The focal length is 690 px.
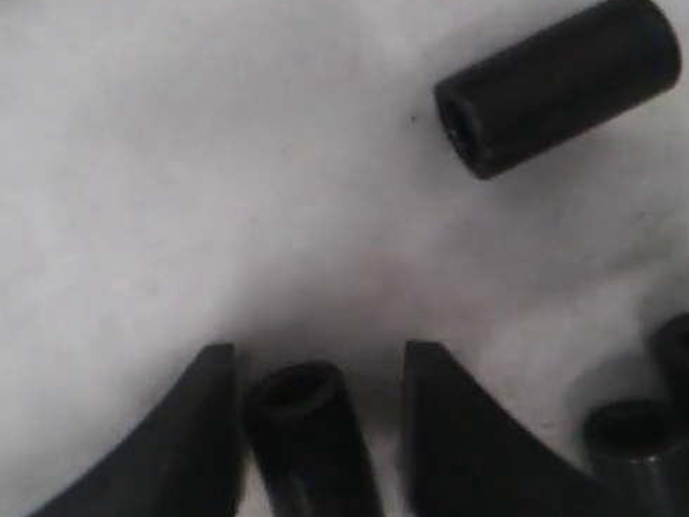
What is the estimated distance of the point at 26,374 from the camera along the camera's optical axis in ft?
0.37

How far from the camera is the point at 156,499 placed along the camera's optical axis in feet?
0.24

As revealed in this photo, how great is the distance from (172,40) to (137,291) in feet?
0.13

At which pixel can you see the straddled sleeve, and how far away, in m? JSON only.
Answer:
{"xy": [314, 468], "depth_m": 0.107}

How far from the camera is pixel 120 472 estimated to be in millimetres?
79

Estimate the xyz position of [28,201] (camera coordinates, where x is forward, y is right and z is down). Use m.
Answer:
(0.107, -0.049, -0.009)

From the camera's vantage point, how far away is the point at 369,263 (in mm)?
119

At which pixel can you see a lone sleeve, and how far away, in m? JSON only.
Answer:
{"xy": [563, 82], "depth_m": 0.103}

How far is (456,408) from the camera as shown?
9.4cm

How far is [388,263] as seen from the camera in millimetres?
119

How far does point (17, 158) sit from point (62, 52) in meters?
0.02

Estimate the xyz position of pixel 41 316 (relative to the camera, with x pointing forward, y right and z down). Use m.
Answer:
(0.110, -0.048, 0.009)

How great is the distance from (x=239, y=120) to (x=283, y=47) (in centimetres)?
1.4

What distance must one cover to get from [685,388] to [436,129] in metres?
0.06

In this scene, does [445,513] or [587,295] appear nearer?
[445,513]

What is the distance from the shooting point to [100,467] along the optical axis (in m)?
0.08

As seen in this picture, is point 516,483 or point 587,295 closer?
point 516,483

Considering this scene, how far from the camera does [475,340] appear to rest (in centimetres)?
12.5
